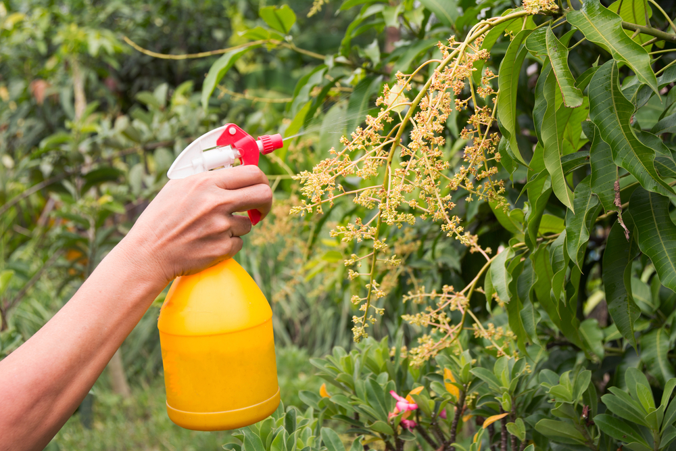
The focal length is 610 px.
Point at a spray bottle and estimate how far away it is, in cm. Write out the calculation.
Position in the image: (220, 316)
Opposite edges: (217, 429), (222, 126)
Size in pixels = √((222 - 217)² + (429 - 126)²) = 303 px
Real size ≈ 25.4 cm
Distance from the camera = focal length · real size / size in pixels = 610 · 25.4 / 303 = 51.1 cm
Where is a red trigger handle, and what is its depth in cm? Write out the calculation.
Position in the image: (248, 151)
Opposite edges: (236, 125), (259, 221)
Size in pixels = √((259 - 236)² + (221 - 125)²) = 99 px
Real size ≈ 8.8 cm
Distance from the camera = focal length · real size / size in pixels = 610 · 8.8 / 99 = 54.2 cm
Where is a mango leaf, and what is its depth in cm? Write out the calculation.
Position in the image: (555, 143)
Opposite edges: (549, 72), (568, 208)
Size in pixels = √((568 - 549)² + (208 - 72)²) = 137 px
Real size ≈ 10.0 cm
Distance from the camera = focal length · real size / size in pixels = 610 · 10.0 / 137 = 44.5 cm
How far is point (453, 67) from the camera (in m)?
0.444
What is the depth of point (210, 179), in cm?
51.9
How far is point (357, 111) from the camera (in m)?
0.702
